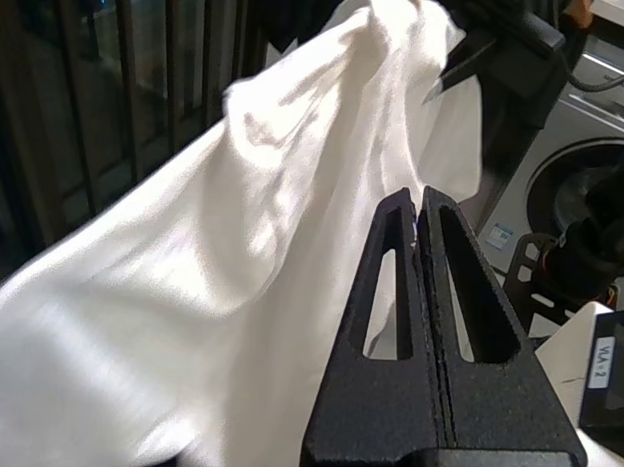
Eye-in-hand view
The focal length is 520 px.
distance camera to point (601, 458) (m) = 0.260
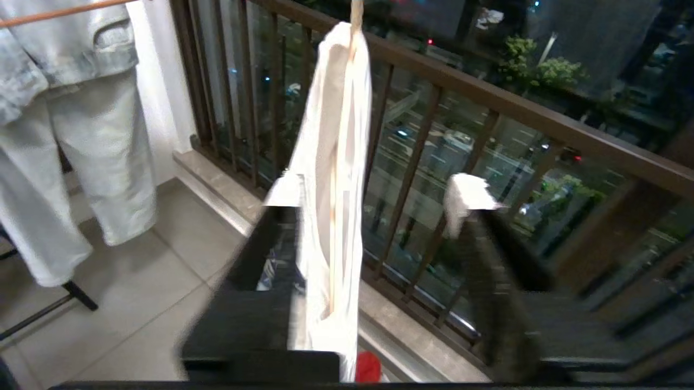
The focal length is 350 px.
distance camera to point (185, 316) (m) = 1.217
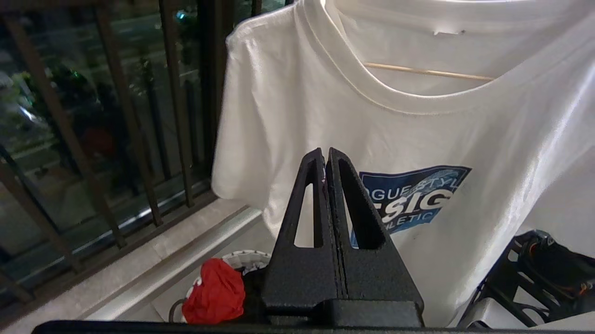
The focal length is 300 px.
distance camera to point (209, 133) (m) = 1.034
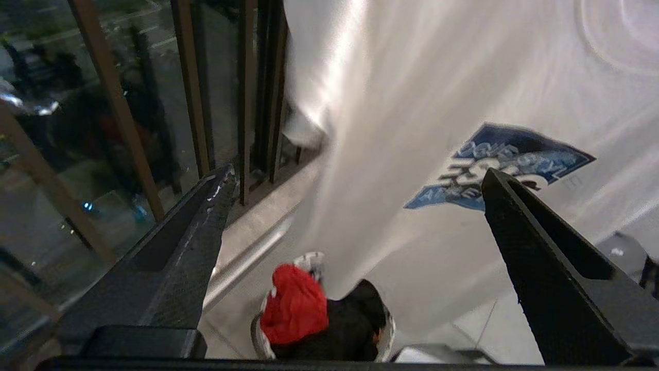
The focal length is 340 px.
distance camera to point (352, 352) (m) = 0.877
